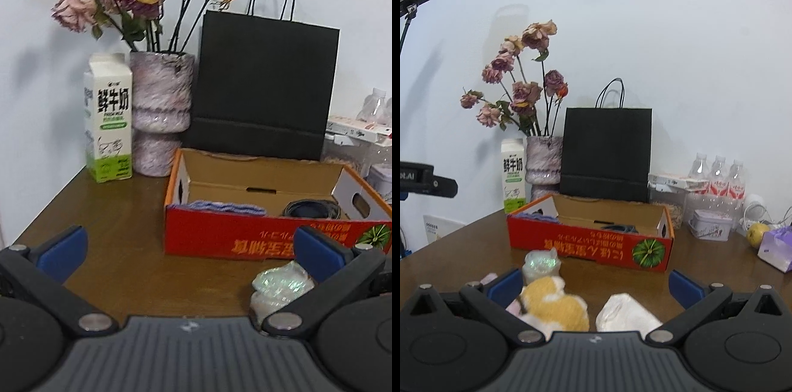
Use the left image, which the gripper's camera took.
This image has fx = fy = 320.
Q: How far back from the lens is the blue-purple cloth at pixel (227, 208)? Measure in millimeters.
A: I'd estimate 386 millimeters.
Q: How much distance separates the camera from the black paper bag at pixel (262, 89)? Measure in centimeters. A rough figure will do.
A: Its depth is about 58 centimeters.
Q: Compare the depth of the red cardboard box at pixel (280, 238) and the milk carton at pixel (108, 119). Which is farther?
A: The milk carton lies farther out.
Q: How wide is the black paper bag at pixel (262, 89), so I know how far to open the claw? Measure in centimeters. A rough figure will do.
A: 26 centimeters or so.
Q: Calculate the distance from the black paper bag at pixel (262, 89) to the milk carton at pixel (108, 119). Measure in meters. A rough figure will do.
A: Best guess: 0.28 meters.
